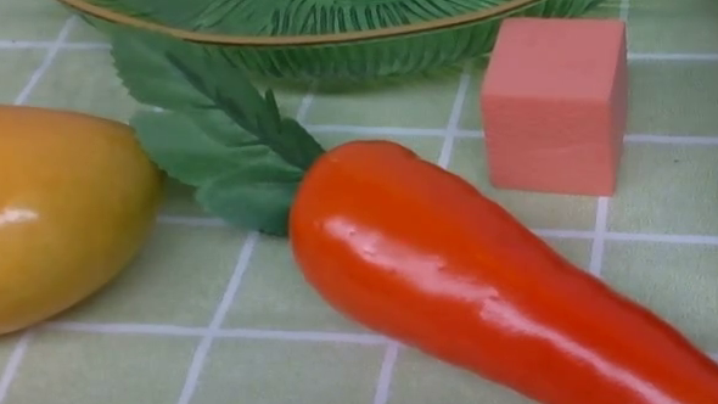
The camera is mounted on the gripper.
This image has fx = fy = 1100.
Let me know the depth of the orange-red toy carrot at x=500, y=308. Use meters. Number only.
0.243
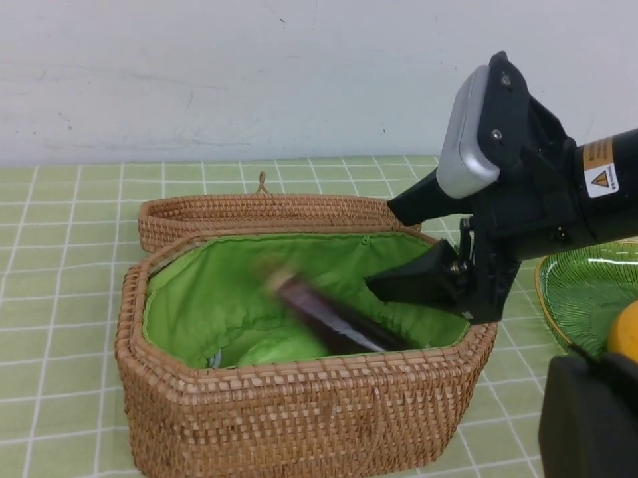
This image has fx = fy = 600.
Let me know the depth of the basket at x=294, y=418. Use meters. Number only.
0.395
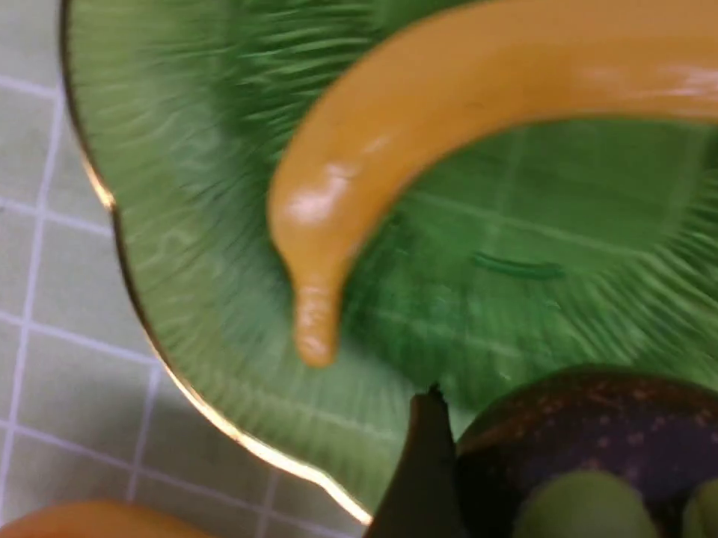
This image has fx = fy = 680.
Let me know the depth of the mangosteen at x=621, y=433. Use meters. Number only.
0.107
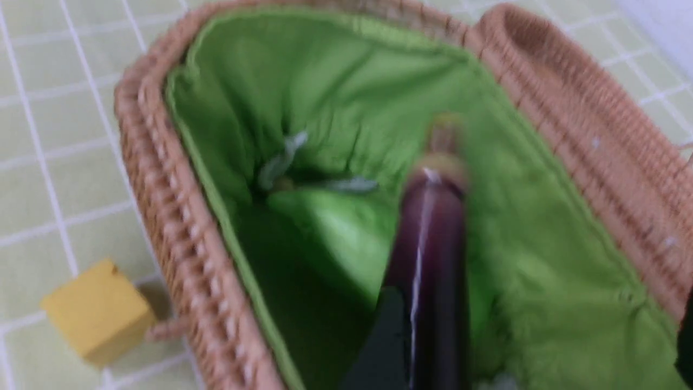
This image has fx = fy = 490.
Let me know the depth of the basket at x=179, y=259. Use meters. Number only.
0.163
